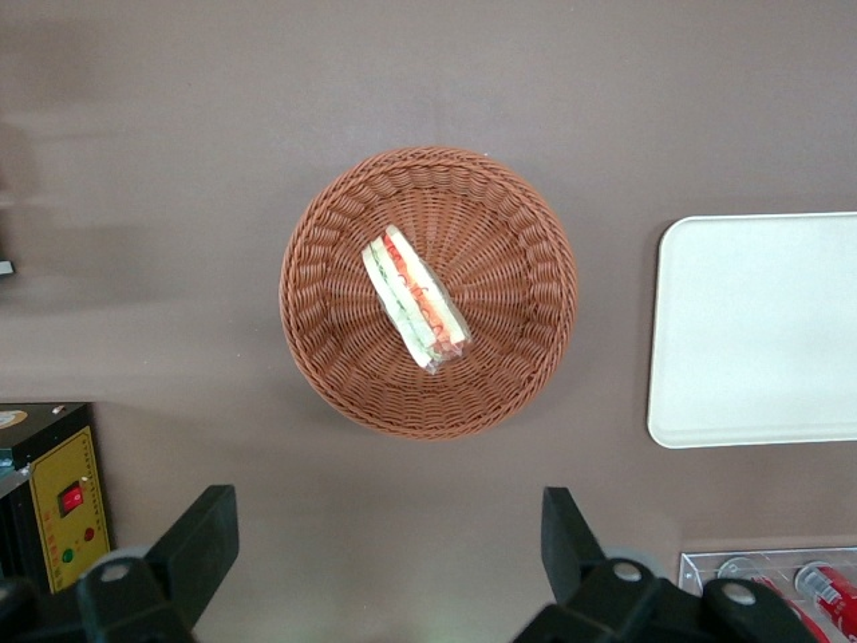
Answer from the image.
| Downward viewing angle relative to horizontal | 78° |
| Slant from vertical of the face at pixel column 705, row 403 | 90° |
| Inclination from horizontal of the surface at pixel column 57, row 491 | 88° |
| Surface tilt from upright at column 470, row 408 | 34° |
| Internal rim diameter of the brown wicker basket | 11 in |
